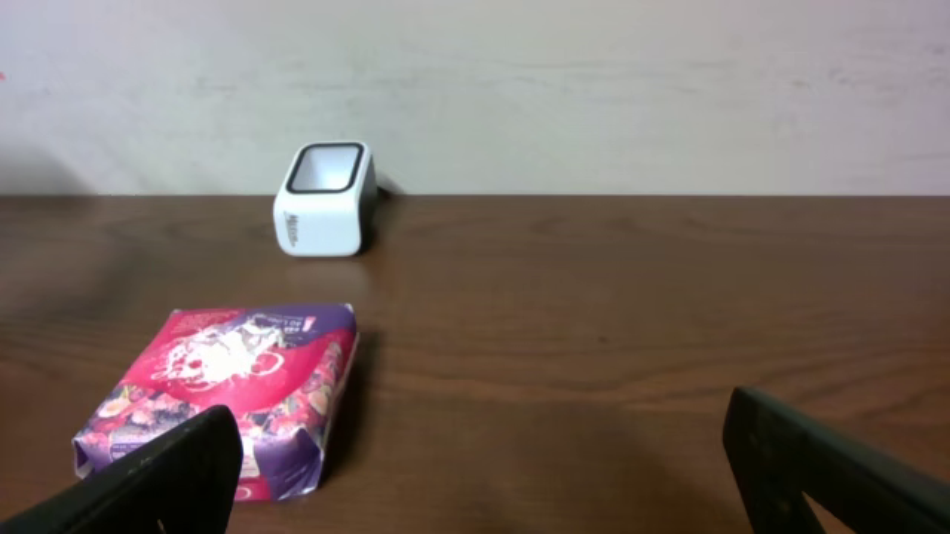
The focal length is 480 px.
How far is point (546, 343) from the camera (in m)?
0.367
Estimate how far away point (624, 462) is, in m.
0.277
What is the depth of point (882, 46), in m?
0.479
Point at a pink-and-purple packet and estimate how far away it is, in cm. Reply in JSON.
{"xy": [259, 361], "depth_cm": 28.2}
